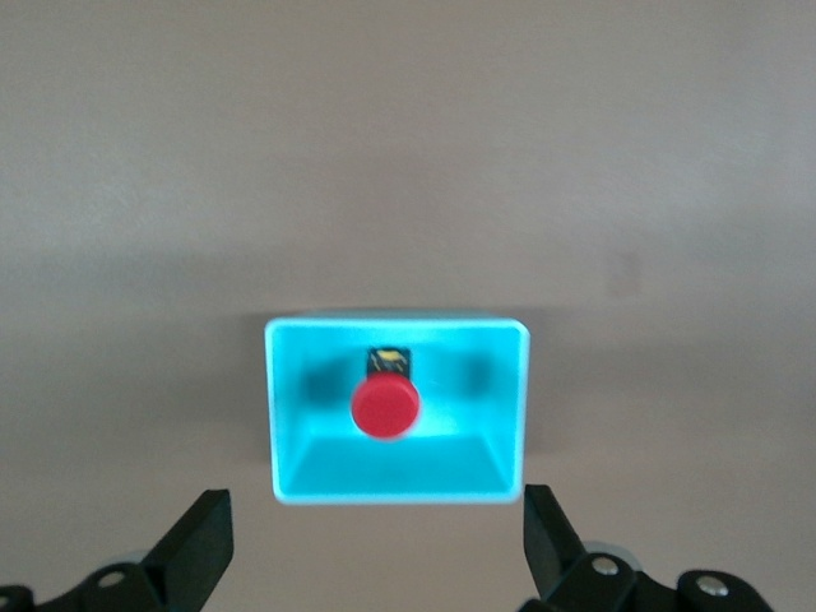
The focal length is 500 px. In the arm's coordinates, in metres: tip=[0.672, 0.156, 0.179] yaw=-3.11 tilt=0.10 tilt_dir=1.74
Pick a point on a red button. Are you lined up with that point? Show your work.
Red button: at (386, 400)
Going straight down, the gripper lands at: (389, 390)
Gap right in the picture ≈ -0.001 m
Gap up in the picture ≈ -0.006 m
Picture right, in the arm's axes = (cos(yaw), sin(yaw)) = (cos(-3.11), sin(-3.11)) = (-1.000, -0.032)
Picture up, in the arm's axes = (-sin(yaw), cos(yaw)) = (0.032, -1.000)
Move = gap right · picture right + gap up · picture up = -0.001 · (-1.000, -0.032) + (-0.006) · (0.032, -1.000) = (0.001, 0.006) m
New position = tip + move = (0.672, 0.156) + (0.001, 0.006) = (0.673, 0.162) m
Length of the move = √(0.001² + 0.006²) = 0.006 m
Lined up (within 0.02 m)? 0.006 < 0.02, so yes
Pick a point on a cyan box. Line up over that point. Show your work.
Cyan box: at (460, 455)
Going straight down, the gripper lands at: (389, 390)
Gap right in the picture ≈ 0.046 m
Gap up in the picture ≈ -0.071 m
Picture right, in the arm's axes = (cos(yaw), sin(yaw)) = (cos(-3.11), sin(-3.11)) = (-1.000, -0.032)
Picture up, in the arm's axes = (-sin(yaw), cos(yaw)) = (0.032, -1.000)
Move = gap right · picture right + gap up · picture up = 0.046 · (-1.000, -0.032) + (-0.071) · (0.032, -1.000) = (-0.048, 0.070) m
New position = tip + move = (0.672, 0.156) + (-0.048, 0.070) = (0.624, 0.226) m
Length of the move = √((-0.048)² + 0.070²) = 0.085 m
Lined up to begin with (within 0.02 m)? 0.085 ≥ 0.02, so no
